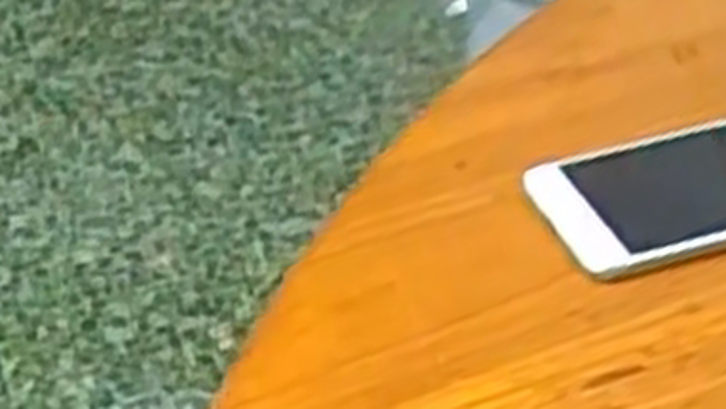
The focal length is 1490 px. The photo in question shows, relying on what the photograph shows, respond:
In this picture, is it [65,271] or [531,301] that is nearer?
[531,301]

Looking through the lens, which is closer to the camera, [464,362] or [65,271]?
[464,362]

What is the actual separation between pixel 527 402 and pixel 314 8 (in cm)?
159.6

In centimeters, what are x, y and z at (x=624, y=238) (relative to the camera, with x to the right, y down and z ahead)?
(9.4, 1.3, 54.3)

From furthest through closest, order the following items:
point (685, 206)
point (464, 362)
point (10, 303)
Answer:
point (10, 303), point (685, 206), point (464, 362)

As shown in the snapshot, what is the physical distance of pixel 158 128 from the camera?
1.87 meters

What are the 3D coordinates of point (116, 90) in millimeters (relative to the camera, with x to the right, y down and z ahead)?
(-326, -151, 1964)

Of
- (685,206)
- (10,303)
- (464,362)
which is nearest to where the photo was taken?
(464,362)

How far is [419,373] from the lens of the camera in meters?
0.50

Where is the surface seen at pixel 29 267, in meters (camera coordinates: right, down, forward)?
(-0.382, 0.071, 1.681)

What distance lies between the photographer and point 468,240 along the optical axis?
54.9 centimetres

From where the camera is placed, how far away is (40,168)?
1823 mm

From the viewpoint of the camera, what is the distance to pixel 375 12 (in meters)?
2.08

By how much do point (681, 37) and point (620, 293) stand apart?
159 millimetres

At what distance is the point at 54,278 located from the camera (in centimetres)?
166.7

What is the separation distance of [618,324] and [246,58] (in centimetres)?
149.4

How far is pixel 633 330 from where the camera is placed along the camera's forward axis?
513 mm

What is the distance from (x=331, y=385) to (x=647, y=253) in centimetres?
12.8

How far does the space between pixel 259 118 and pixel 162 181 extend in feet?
0.53

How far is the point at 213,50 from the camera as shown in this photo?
197.7cm

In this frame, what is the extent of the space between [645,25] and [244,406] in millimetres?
266

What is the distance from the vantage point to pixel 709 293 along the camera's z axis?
1.732 feet

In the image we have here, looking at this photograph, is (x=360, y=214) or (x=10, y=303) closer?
(x=360, y=214)
